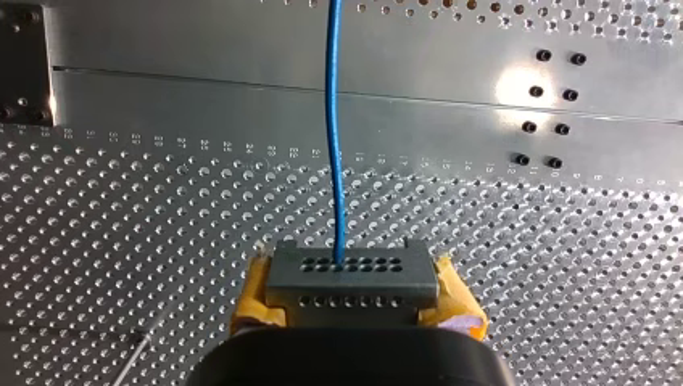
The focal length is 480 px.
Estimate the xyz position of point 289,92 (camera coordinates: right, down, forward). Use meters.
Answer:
(-0.047, -0.099, 0.422)

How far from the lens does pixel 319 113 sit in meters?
0.427

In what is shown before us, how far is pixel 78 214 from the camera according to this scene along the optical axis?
1.488ft

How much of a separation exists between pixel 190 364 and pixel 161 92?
27.6 centimetres

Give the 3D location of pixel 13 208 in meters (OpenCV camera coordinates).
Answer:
(-0.306, 0.002, 0.451)

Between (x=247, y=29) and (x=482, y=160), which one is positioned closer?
(x=247, y=29)

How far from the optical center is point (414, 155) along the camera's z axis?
0.440m

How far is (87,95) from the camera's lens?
0.421 meters

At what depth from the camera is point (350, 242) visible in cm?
46.6

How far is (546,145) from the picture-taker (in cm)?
43.8

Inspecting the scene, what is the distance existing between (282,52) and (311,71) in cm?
2.9

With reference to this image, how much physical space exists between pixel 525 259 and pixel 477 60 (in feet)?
0.644

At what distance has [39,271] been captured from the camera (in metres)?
0.471

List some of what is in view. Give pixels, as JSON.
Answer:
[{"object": "grey connector", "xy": [351, 272]}]

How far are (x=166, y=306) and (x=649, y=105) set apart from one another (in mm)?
487

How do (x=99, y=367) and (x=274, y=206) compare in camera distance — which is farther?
(x=99, y=367)

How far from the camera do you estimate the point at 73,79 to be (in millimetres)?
417

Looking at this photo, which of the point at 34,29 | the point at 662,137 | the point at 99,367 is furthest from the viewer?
the point at 99,367
